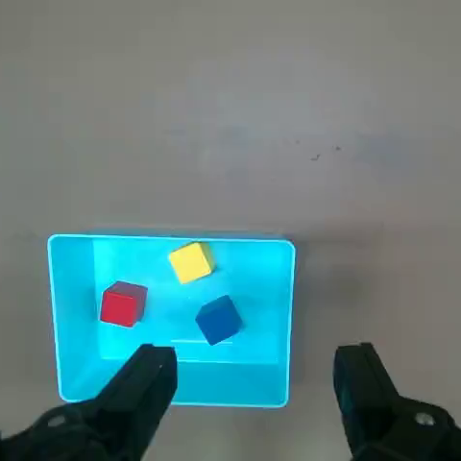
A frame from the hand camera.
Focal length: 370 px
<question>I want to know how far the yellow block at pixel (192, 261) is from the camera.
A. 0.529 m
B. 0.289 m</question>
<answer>A</answer>
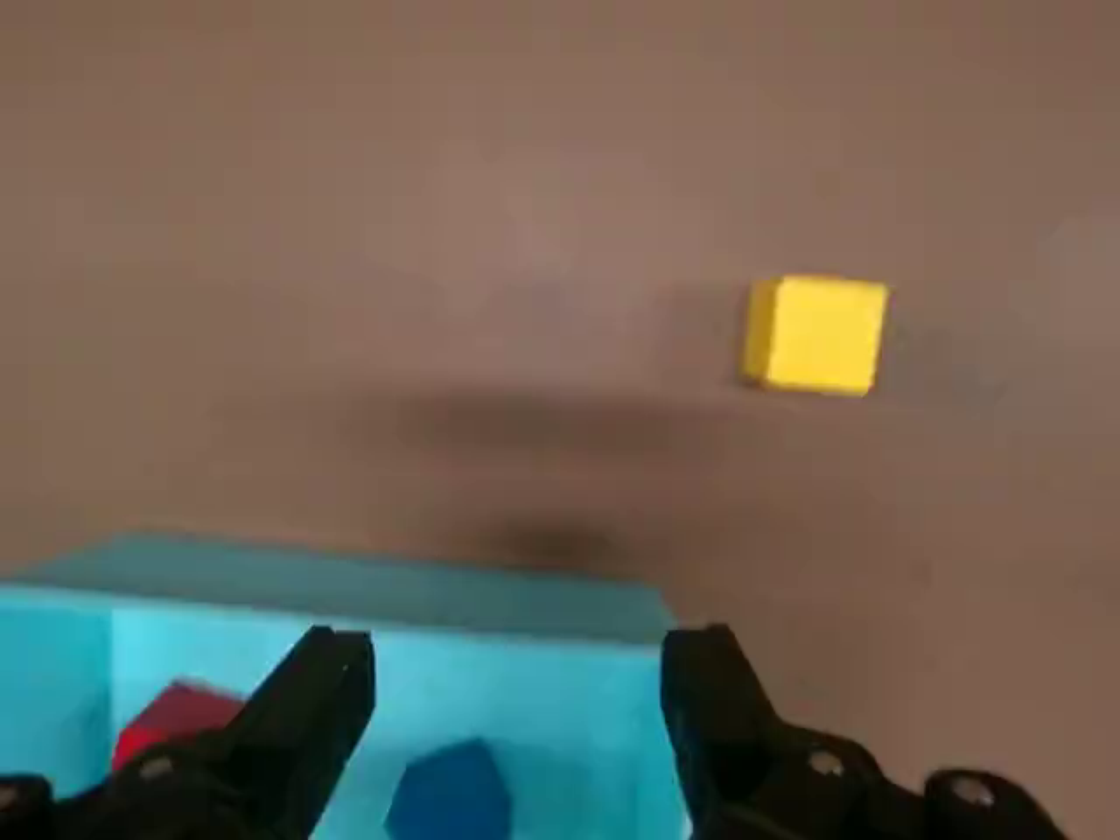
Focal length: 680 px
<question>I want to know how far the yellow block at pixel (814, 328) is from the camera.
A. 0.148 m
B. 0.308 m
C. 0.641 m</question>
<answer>B</answer>
